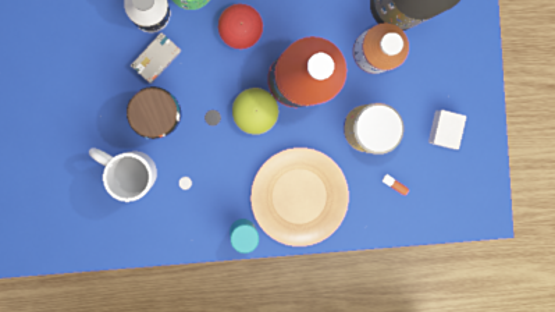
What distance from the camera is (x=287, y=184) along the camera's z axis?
1.341 meters

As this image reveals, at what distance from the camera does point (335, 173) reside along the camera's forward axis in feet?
4.388

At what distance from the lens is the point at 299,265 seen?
2098 millimetres

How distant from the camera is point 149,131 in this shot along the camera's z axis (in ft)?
3.985

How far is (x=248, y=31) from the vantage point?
4.171 feet

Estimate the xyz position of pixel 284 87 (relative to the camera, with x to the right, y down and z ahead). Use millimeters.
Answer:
(9, -89, 1106)

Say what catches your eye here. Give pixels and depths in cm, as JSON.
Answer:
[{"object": "box", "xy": [156, 57], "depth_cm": 129.5}, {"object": "plate", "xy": [299, 197], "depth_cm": 134.4}]

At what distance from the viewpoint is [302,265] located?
82.63 inches

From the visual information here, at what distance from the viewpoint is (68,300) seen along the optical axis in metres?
2.059

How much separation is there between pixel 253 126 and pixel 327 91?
0.218m

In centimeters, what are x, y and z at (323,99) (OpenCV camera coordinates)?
(5.9, -7.3, 110.4)

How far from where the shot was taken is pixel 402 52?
1.240m
